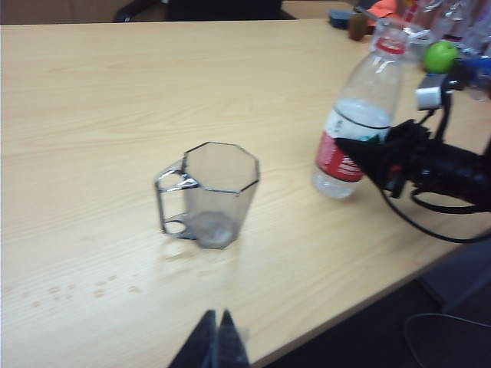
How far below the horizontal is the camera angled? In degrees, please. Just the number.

42

